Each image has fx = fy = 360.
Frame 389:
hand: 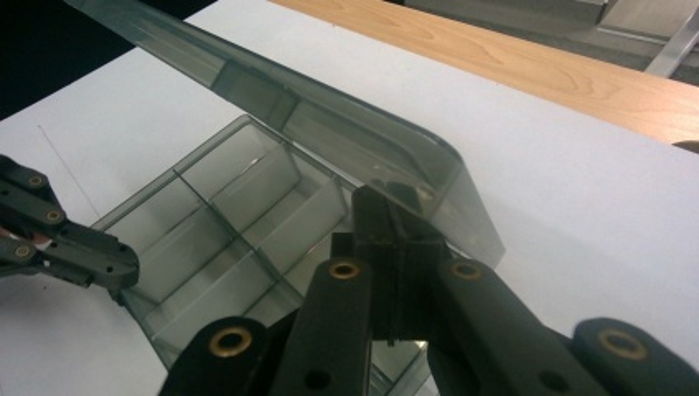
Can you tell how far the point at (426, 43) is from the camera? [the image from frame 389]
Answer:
About 38.8 centimetres.
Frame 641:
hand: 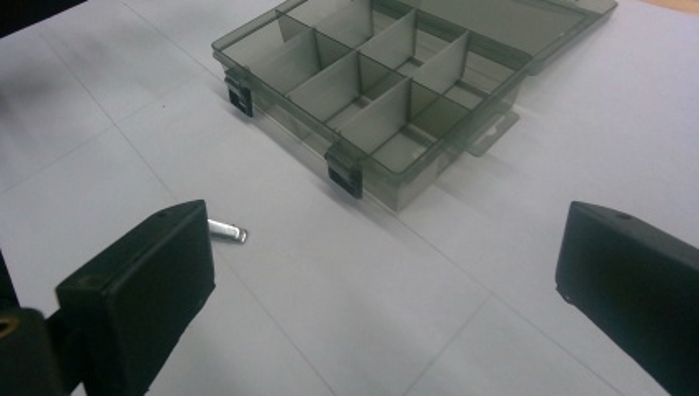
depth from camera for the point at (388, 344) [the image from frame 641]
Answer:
About 18.3 centimetres.
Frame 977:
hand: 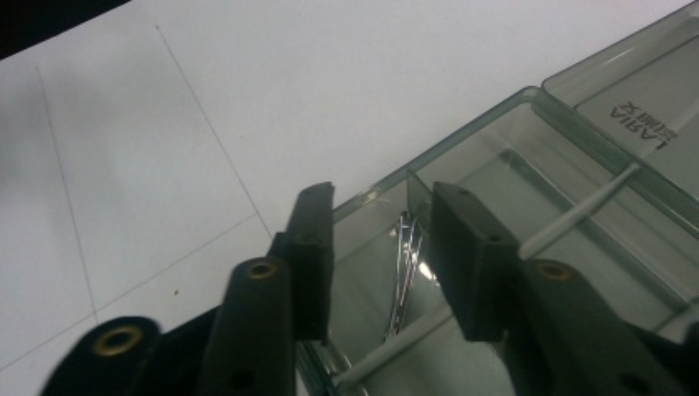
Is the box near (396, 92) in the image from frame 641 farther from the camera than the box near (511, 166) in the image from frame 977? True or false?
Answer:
True.
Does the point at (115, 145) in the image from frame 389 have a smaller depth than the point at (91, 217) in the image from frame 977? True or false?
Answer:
False.
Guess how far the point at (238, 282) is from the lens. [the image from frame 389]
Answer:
About 19.4 centimetres.
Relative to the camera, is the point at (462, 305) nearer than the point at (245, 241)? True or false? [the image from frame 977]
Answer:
True.
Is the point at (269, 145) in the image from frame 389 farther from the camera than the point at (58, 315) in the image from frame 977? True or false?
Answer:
True.
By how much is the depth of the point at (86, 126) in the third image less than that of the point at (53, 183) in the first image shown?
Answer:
7.7 centimetres.
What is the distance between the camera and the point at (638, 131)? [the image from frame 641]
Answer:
About 23.7 centimetres.
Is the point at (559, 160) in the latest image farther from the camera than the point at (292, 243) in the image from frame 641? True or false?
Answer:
False.
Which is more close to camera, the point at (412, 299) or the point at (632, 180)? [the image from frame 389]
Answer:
The point at (412, 299).
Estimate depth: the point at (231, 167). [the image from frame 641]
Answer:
About 26.1 centimetres.
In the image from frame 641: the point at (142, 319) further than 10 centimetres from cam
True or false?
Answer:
False.
